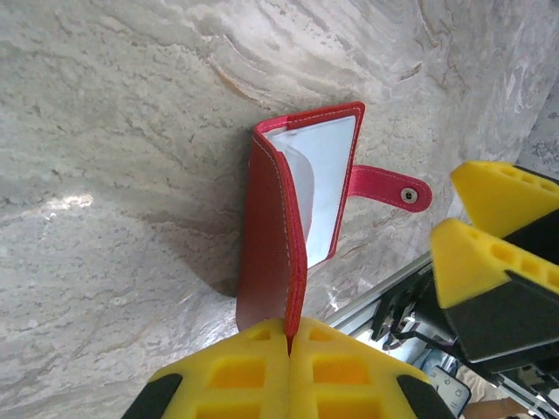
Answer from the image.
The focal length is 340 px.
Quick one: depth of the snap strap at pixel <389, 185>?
Depth: 0.201m.

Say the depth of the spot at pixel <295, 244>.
Its depth is about 0.089m.

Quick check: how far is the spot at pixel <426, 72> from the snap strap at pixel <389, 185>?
Best guess: 0.089m.

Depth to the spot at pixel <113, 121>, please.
About 0.104m.

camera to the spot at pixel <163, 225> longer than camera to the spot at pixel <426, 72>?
no

